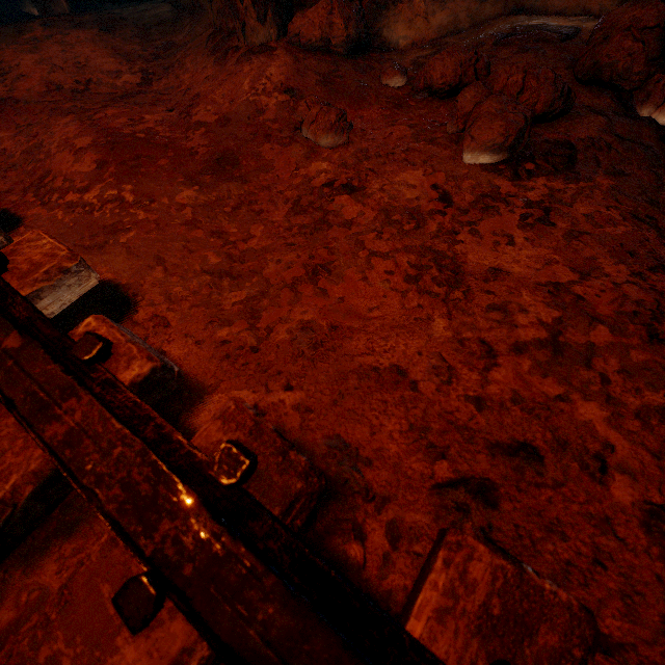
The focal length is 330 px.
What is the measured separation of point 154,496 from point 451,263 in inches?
35.3

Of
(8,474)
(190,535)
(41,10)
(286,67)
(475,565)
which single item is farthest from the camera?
(41,10)

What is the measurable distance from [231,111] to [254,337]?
1309 millimetres

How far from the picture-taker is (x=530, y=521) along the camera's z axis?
21.9 inches

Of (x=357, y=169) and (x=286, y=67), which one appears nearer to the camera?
(x=357, y=169)

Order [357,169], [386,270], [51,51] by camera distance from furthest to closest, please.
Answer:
[51,51]
[357,169]
[386,270]

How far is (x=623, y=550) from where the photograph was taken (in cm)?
52

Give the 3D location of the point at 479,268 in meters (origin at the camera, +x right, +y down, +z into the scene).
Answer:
(0.43, -0.19, 0.96)

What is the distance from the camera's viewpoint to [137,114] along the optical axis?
1737 millimetres

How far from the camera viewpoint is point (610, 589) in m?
0.48

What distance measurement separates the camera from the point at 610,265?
0.91 m

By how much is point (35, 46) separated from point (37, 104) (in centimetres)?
74

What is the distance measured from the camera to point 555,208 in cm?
106

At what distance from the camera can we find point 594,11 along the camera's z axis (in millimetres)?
1558

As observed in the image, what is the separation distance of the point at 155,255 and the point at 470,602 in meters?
1.25

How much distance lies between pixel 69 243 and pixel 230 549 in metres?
1.35

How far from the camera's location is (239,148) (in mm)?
1474

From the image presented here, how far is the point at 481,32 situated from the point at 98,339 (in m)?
2.28

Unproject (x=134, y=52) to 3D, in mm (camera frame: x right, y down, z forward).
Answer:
(-1429, -2022, 2400)

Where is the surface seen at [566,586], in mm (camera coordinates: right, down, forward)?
(354, 384, 502)

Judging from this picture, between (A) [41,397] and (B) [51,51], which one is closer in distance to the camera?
(A) [41,397]

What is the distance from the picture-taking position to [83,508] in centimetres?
67
